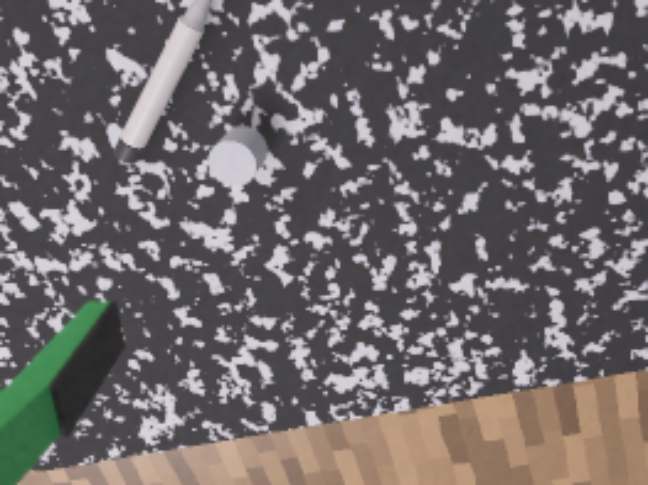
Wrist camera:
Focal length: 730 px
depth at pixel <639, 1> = 26.6 centimetres
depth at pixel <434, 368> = 36.1 centimetres
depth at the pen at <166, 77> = 30.5 centimetres
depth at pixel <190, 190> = 33.9 centimetres
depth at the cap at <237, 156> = 30.6 centimetres
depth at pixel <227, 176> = 31.1 centimetres
